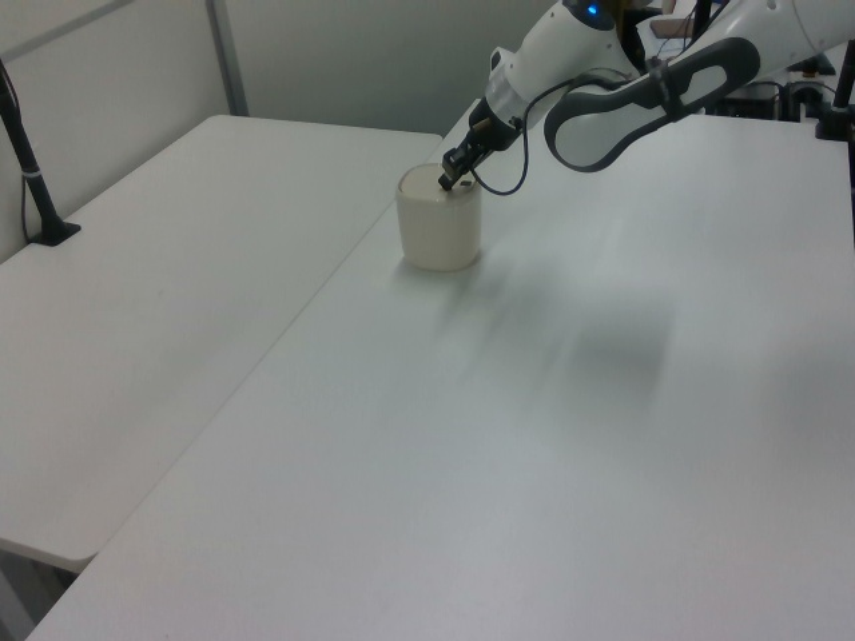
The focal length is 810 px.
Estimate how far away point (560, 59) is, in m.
1.016
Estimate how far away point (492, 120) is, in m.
1.133
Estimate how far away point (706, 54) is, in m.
0.894
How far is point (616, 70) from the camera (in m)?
1.029
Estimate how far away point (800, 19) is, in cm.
87.1
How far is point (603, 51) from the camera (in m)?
1.013
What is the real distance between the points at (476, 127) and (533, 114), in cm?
9.0
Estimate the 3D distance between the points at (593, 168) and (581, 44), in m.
0.151
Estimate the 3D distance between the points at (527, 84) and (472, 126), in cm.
11.5
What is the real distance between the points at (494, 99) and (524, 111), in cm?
4.4
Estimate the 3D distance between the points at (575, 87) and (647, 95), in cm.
11.1
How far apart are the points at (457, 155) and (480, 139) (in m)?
0.041
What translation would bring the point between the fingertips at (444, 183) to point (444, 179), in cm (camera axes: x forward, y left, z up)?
-2.2, 0.0, 0.2
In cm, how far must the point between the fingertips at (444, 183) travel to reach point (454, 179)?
3.1
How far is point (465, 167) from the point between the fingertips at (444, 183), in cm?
6.9
